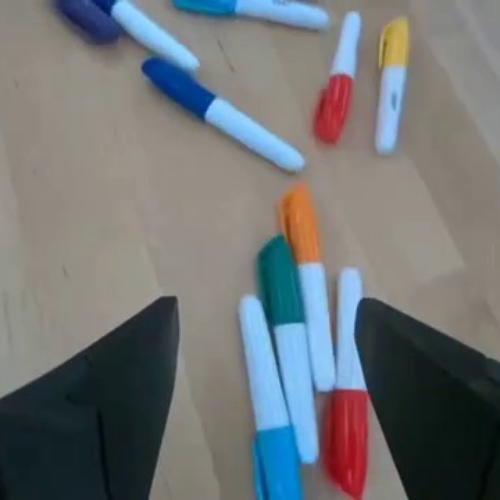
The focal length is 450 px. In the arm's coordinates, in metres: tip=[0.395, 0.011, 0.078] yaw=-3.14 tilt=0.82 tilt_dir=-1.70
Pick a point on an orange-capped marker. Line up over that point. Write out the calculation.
Orange-capped marker: pixel (304, 278)
Going straight down, the gripper lands at: (225, 377)
Offset right in the picture ≈ 0.031 m
Offset up in the picture ≈ 0.039 m
Picture right, in the arm's axes = (cos(yaw), sin(yaw)) = (cos(-3.14), sin(-3.14)) = (-1.000, -0.002)
Picture up, in the arm's axes = (-sin(yaw), cos(yaw)) = (0.002, -1.000)
Move = offset right × picture right + offset up × picture up = 0.031 × (-1.000, -0.002) + 0.039 × (0.002, -1.000) = (-0.031, -0.039) m
Target = tip + move = (0.395, 0.011) + (-0.031, -0.039) = (0.364, -0.028) m
Length of the move = √((-0.031)² + (-0.039)²) = 0.050 m
Lined up before moving (within 0.02 m)? 0.050 ≥ 0.02, so no
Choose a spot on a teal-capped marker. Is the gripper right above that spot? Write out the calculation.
Teal-capped marker: pixel (279, 334)
Going straight down, the gripper lands at: (225, 377)
Offset right in the picture ≈ 0.020 m
Offset up in the picture ≈ 0.016 m
Picture right, in the arm's axes = (cos(yaw), sin(yaw)) = (cos(-3.14), sin(-3.14)) = (-1.000, -0.002)
Picture up, in the arm's axes = (-sin(yaw), cos(yaw)) = (0.002, -1.000)
Move = offset right × picture right + offset up × picture up = 0.020 × (-1.000, -0.002) + 0.016 × (0.002, -1.000) = (-0.020, -0.016) m
Target = tip + move = (0.395, 0.011) + (-0.020, -0.016) = (0.375, -0.005) m
Length of the move = √((-0.020)² + (-0.016)²) = 0.026 m
Lined up (within 0.02 m)? 0.026 ≥ 0.02, so no
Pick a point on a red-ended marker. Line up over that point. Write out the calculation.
Red-ended marker: pixel (345, 396)
Going straight down, the gripper lands at: (225, 377)
Offset right in the picture ≈ 0.045 m
Offset up in the picture ≈ -0.007 m
Picture right, in the arm's axes = (cos(yaw), sin(yaw)) = (cos(-3.14), sin(-3.14)) = (-1.000, -0.002)
Picture up, in the arm's axes = (-sin(yaw), cos(yaw)) = (0.002, -1.000)
Move = offset right × picture right + offset up × picture up = 0.045 × (-1.000, -0.002) + (-0.007) × (0.002, -1.000) = (-0.045, 0.007) m
Target = tip + move = (0.395, 0.011) + (-0.045, 0.007) = (0.350, 0.018) m
Length of the move = √((-0.045)² + 0.007²) = 0.046 m
Lined up before moving (within 0.02 m)? 0.046 ≥ 0.02, so no
